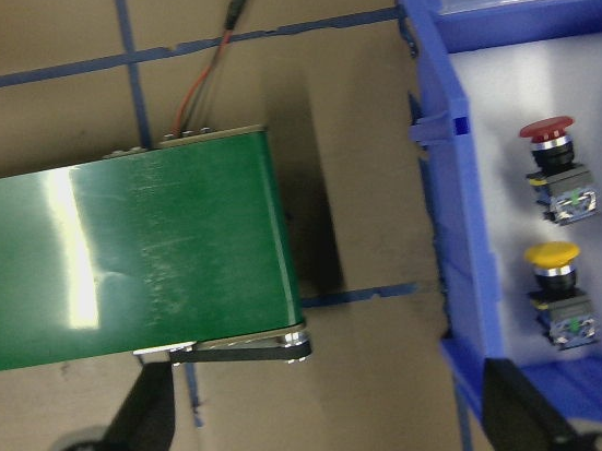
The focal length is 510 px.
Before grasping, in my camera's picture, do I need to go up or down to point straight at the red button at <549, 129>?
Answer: up
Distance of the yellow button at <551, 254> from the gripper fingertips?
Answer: 29.6 centimeters
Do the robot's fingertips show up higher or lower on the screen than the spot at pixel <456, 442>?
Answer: higher
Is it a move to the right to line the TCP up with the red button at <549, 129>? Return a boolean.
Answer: true
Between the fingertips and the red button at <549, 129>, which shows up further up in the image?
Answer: the red button at <549, 129>
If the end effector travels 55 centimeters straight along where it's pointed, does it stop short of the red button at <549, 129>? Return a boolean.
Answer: false
